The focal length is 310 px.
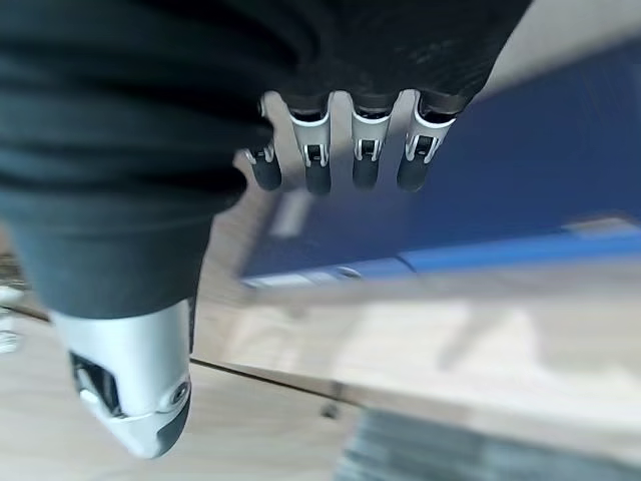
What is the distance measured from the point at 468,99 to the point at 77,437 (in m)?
0.466

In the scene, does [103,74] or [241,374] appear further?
[241,374]

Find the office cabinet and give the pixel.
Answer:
(481, 185)

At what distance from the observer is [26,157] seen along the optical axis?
0.231 feet

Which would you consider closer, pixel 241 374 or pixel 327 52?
pixel 327 52

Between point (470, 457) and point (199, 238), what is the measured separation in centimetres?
71.1

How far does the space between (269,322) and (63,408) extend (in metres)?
0.249

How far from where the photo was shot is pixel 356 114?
0.149m

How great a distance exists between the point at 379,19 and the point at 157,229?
0.077 metres

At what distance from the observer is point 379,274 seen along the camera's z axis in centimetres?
35.9

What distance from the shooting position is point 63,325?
0.368ft

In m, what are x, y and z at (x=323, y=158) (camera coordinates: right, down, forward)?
(0.010, -0.057, 0.180)

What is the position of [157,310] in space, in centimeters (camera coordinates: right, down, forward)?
(-5.4, 2.0, 11.6)

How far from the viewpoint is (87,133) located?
0.229 feet

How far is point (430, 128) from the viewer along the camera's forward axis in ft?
0.431

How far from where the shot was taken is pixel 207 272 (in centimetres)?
44.6

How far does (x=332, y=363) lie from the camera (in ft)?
1.164

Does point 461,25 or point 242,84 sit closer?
point 461,25
